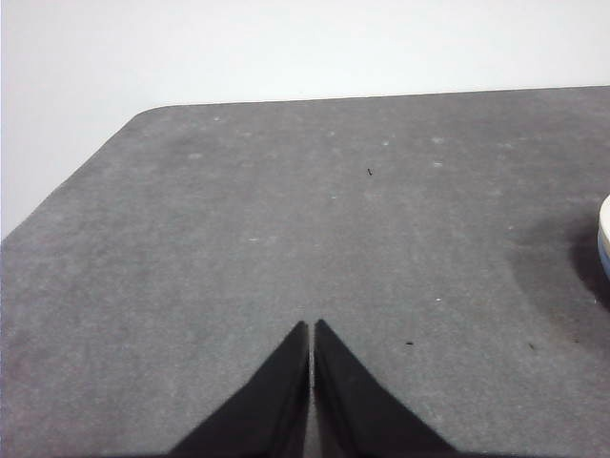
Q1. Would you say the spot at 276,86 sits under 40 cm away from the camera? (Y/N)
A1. N

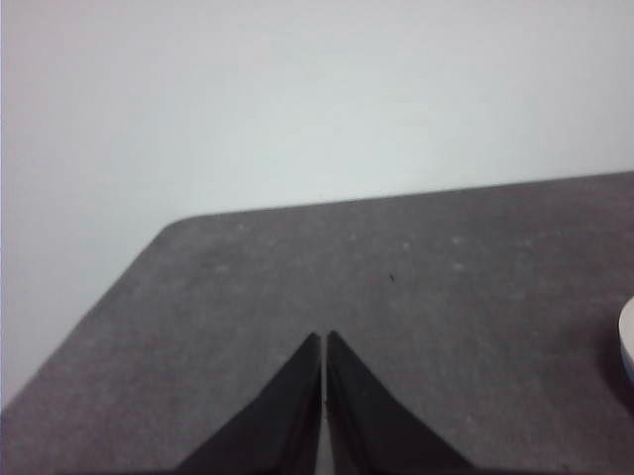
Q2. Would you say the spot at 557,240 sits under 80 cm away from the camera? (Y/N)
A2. Y

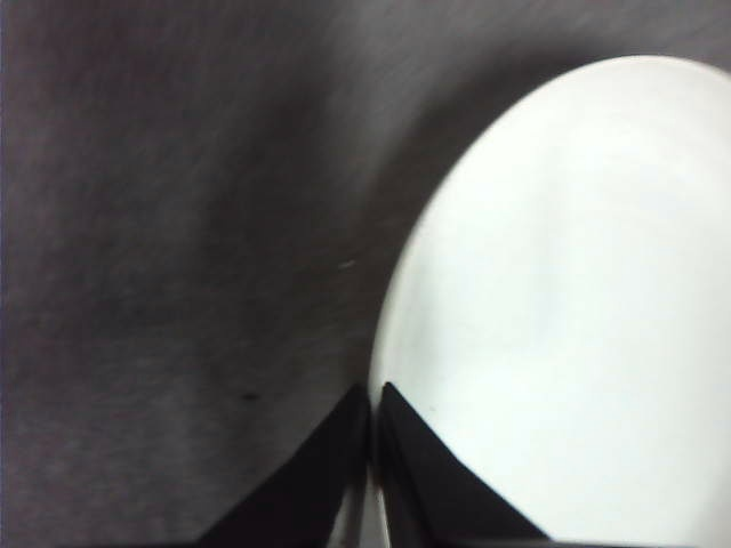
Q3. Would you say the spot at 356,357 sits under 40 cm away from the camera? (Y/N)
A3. Y

